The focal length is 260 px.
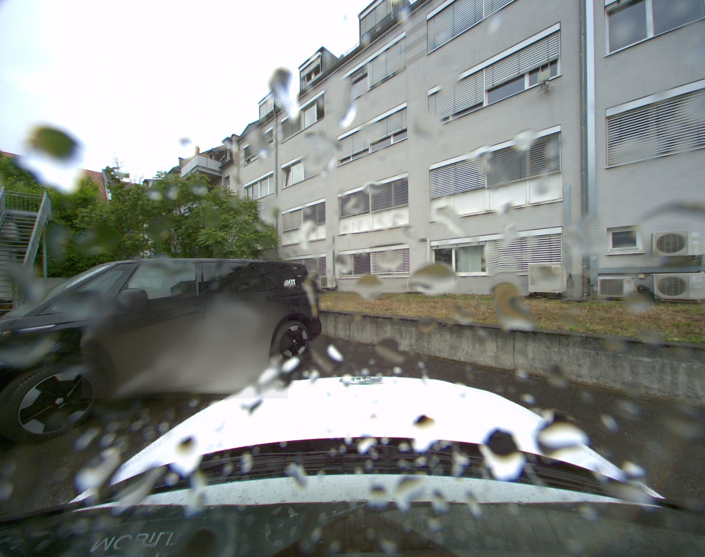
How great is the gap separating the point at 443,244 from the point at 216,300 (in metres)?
8.70

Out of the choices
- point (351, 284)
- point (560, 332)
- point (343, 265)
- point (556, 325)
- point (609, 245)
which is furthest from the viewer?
point (343, 265)

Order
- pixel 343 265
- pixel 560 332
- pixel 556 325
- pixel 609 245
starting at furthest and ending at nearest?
pixel 343 265
pixel 609 245
pixel 556 325
pixel 560 332

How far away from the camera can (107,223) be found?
11.7 metres

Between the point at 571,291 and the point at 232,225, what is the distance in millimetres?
14976

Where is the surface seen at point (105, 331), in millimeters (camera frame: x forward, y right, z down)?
(3004, -2869, 612)

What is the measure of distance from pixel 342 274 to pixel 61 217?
1560 centimetres

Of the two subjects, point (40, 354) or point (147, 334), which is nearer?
point (40, 354)

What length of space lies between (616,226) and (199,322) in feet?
33.3

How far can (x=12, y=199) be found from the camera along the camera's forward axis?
43.4 ft

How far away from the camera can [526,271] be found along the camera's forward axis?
8.69 m

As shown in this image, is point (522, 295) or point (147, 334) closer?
point (147, 334)

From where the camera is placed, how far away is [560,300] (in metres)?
7.11

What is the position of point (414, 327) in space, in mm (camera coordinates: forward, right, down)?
(5144, 1119, 972)

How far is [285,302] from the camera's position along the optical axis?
4868 millimetres

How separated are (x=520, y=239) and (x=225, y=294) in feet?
29.3

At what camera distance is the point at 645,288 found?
6.53 metres

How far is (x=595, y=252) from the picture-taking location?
7.46m

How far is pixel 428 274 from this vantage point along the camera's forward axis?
35.4 ft

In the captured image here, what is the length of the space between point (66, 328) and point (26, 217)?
1572 centimetres

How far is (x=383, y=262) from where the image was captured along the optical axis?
12.4 m

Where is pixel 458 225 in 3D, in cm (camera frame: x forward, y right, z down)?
(1001, 385, -194)
